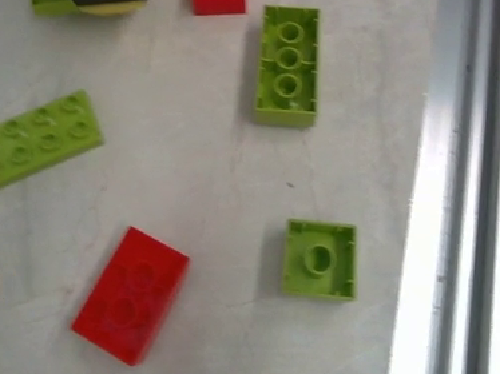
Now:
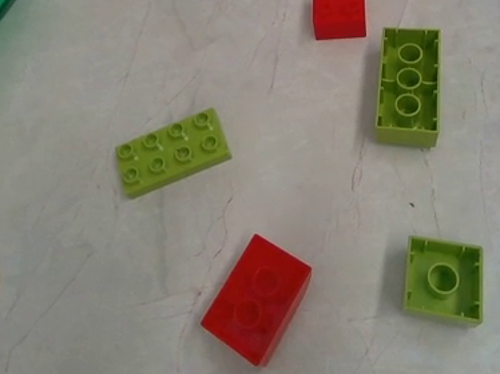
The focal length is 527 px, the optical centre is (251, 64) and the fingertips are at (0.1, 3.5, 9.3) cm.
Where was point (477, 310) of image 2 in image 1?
[351, 288]
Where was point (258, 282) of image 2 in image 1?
[133, 277]
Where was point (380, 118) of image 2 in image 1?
[260, 99]
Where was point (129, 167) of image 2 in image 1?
out of view
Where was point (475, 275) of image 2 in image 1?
[349, 254]
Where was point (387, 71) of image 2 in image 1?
[267, 50]
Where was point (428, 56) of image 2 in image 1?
[307, 35]
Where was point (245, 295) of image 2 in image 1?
[119, 292]
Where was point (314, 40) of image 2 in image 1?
[193, 16]
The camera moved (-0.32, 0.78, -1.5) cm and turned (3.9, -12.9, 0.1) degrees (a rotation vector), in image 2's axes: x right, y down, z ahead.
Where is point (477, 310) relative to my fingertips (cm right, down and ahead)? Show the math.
Same point in image 1: (351, 288)
Lens distortion: small
Without the rotation = (351, 288) rotated by (-3.9, 12.9, -0.1) degrees = (488, 350)
Parallax in y = 350 - 310 = 40 px
Pixels from centre = 350 - 64 = 286 px
Depth = (focal length * move down - pixels from centre * move ahead) / parallax = (527 * 0.78 - 286 * (-1.5)) / 40 = (411.06 - (-429)) / 40 = 840.06 / 40 = 21.0 cm
Right of the camera = (x - centre x) * depth / focal length = (477 - 251) * 21.0 / 527 = 9.0 cm
Down from the camera = (y - centre y) * depth / focal length = (310 - 64) * 21.0 / 527 = 9.8 cm
From the fingertips = (right, down, depth) - fingertips = (9.0, 9.8, 21.0) - (0.1, 3.5, 9.3) = (8.9, 6.3, 11.7) cm
Between the fingers? no
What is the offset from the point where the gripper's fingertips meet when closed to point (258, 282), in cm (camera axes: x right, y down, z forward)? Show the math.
Same point in image 1: (133, 277)
Lens distortion: small
Without the rotation = (133, 277) rotated by (-3.9, 12.9, -0.1) degrees = (252, 314)
Parallax in y = 314 - 282 = 32 px
Pixels from centre = 314 - 64 = 250 px
Depth = (focal length * move down - pixels from centre * move ahead) / parallax = (527 * 0.78 - 250 * (-1.5)) / 32 = (411.06 - (-375)) / 32 = 786.06 / 32 = 24.6 cm
Right of the camera = (x - centre x) * depth / focal length = (258 - 251) * 24.6 / 527 = 0.3 cm
Down from the camera = (y - centre y) * depth / focal length = (282 - 64) * 24.6 / 527 = 10.2 cm
From the fingertips = (right, down, depth) - fingertips = (0.3, 10.2, 24.6) - (0.1, 3.5, 9.3) = (0.2, 6.7, 15.3) cm
Between the fingers? no
